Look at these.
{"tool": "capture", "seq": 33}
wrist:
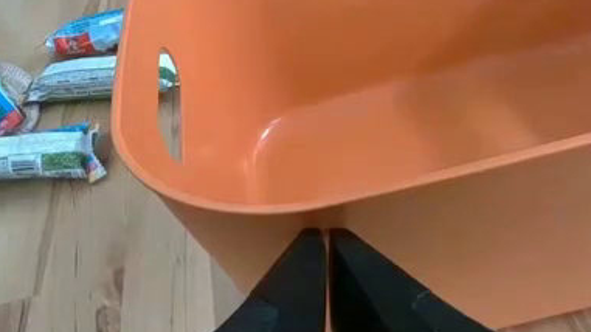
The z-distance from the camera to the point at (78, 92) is 0.344m.
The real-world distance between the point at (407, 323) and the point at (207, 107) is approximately 0.193m.
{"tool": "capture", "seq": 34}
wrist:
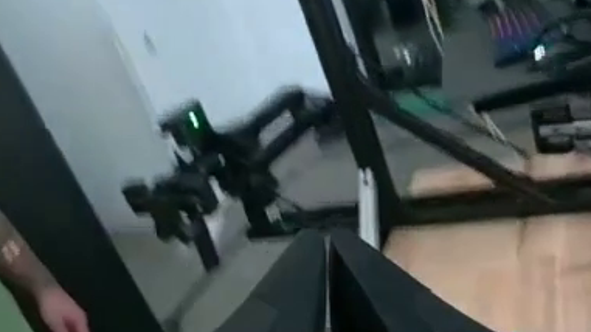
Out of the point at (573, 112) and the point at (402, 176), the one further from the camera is the point at (402, 176).
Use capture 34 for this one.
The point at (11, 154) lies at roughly 1.609m from the camera.
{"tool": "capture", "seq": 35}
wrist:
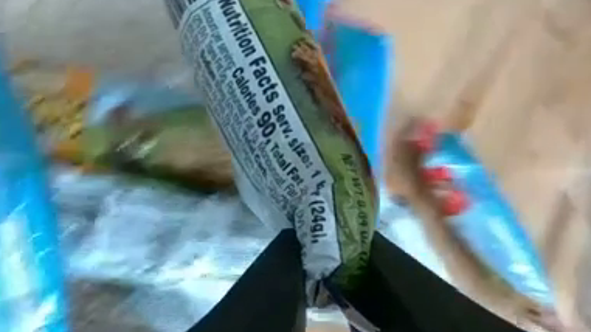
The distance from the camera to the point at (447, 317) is 0.067m.
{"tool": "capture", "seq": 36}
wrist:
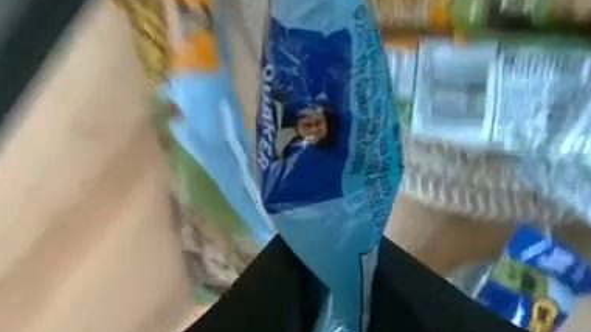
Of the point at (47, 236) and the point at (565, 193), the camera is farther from the point at (47, 236).
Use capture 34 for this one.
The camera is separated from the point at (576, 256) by 0.606m.
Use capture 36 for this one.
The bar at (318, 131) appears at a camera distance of 0.081m.
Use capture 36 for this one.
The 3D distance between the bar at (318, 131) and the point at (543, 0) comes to 0.079m.
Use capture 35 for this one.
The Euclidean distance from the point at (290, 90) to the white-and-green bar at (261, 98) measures 0.006m.
